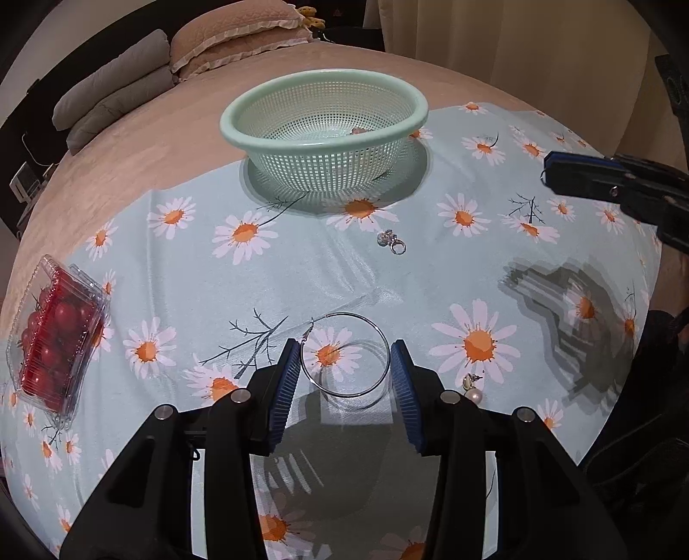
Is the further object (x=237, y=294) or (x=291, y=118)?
(x=291, y=118)

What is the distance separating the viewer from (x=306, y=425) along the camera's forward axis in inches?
5.58

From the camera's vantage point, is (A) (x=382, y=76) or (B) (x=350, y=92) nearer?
(A) (x=382, y=76)

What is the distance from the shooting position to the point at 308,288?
193 mm

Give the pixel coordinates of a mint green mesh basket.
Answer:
(323, 112)

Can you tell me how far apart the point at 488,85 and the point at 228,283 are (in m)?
0.801

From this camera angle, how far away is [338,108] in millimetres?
305

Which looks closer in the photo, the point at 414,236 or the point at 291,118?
the point at 414,236

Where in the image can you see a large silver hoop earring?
[345, 355]

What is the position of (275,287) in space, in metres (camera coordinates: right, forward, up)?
(-0.051, 0.193, -0.005)

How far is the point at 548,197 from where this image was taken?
240mm

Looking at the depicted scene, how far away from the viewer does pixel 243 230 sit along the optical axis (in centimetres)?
22.2

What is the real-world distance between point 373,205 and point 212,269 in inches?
5.98

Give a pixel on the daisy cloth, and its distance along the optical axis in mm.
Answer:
[181, 267], 202 mm

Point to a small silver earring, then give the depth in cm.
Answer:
(392, 241), 21.5 cm

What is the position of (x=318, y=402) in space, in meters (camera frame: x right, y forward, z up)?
(-0.015, 0.150, -0.074)

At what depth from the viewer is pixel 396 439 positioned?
13.5 cm

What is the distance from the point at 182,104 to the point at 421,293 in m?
0.752

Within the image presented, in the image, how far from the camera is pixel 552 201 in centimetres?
23.5

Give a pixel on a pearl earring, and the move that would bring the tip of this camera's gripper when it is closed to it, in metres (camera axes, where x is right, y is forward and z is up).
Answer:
(472,391), offset (0.083, 0.014, -0.036)

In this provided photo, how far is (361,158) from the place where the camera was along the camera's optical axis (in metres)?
0.197

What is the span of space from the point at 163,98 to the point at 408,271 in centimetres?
107.9
